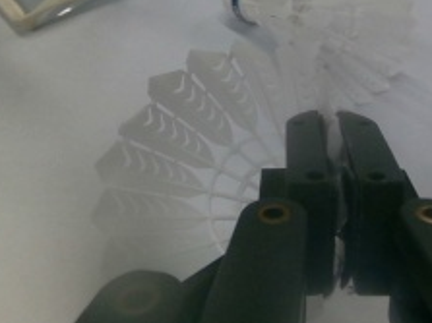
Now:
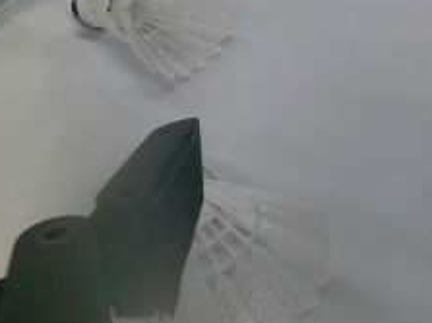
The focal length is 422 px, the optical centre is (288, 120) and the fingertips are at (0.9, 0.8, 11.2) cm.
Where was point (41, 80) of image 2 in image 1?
[184, 67]
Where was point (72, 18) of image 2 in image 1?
[228, 5]
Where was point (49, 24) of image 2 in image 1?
[197, 2]
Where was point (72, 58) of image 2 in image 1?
[219, 50]
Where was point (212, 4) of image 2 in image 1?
[392, 33]
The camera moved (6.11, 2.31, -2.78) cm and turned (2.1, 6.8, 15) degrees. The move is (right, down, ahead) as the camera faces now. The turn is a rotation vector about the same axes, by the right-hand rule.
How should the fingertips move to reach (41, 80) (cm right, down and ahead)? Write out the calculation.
Same point in image 1: (184, 67)
Lens distortion: small
Corrected for the turn = (184, 67) rotated by (-2.1, -6.8, -15) degrees = (121, 117)
Disparity in x = 121 - 41 = 80 px
Pixels from centre = 121 - 288 = -167 px
Depth = (focal length · move right - pixels from centre · move ahead) / disparity = (422 · 6.11 - (-167) · (-2.78)) / 80 = (2578.42 - 464.26) / 80 = 2114.16 / 80 = 26.4 cm
Right of the camera ≈ -15.6 cm
Down from the camera ≈ -2.6 cm
From the fingertips = (right, down, depth) - fingertips = (-15.6, -2.6, 26.4) - (0.9, 0.8, 11.2) = (-16.5, -3.4, 15.2) cm
Between the fingers? no
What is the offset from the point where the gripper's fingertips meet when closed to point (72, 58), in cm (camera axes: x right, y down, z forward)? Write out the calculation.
Same point in image 1: (219, 50)
Lens distortion: small
Corrected for the turn = (219, 50) rotated by (-2.1, -6.8, -15) degrees = (153, 91)
Disparity in x = 153 - 72 = 81 px
Pixels from centre = 153 - 288 = -135 px
Depth = (focal length · move right - pixels from centre · move ahead) / disparity = (422 · 6.11 - (-135) · (-2.78)) / 81 = (2578.42 - 375.3) / 81 = 2203.12 / 81 = 27.2 cm
Right of the camera ≈ -14.1 cm
Down from the camera ≈ -4.0 cm
From the fingertips = (right, down, depth) - fingertips = (-14.1, -4.0, 27.2) - (0.9, 0.8, 11.2) = (-15.0, -4.8, 16.0) cm
Between the fingers? no
